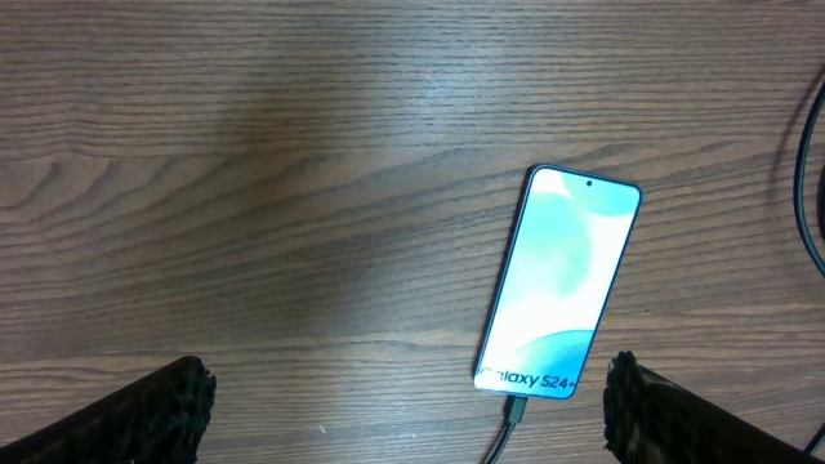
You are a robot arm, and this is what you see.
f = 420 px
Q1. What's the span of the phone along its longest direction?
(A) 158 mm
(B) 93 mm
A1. A

